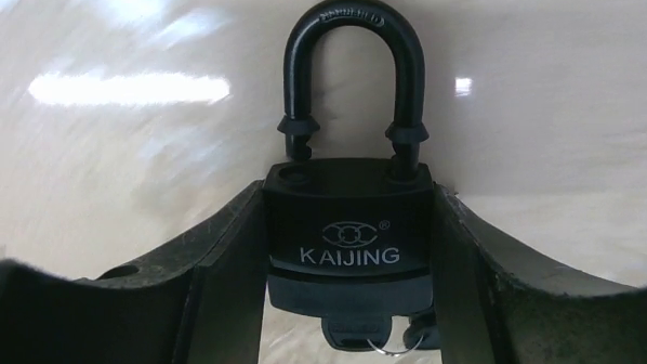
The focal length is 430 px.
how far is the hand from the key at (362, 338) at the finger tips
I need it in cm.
Around 5.3 cm.
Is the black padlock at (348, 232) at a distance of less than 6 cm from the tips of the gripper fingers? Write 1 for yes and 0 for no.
1
